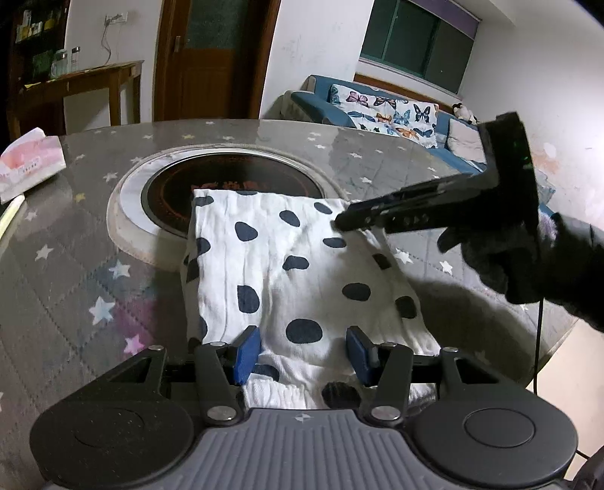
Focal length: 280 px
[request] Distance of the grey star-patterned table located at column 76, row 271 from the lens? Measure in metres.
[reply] 0.181
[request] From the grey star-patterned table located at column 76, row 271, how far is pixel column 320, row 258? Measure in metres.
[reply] 0.211
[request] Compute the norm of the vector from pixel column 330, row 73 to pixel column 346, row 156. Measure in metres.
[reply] 1.984
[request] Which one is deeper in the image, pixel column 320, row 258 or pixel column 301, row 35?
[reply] pixel column 301, row 35
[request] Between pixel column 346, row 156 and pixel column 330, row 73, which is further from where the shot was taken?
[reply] pixel column 330, row 73
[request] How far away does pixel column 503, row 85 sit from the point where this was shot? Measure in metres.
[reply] 2.266
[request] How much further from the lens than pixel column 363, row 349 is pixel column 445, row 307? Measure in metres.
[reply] 0.126
